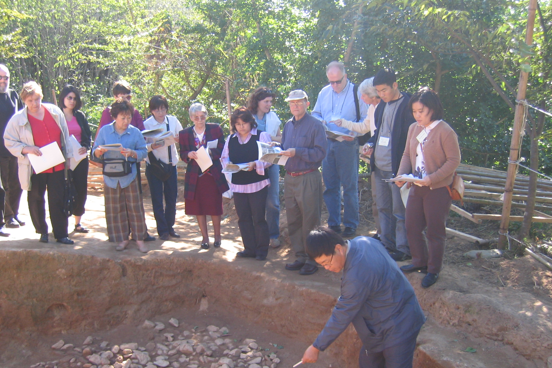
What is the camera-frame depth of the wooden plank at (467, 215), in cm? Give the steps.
Edges: (450, 206), (481, 222)
True size across the view ≈ 33.4 cm
Size in pixels = sqrt((481 - 450)^2 + (222 - 206)^2) = 35 px
Focal length ≈ 490 px
Depth = focal length * true size / size in pixels = 490 * 33.4 / 35 = 467.6 cm
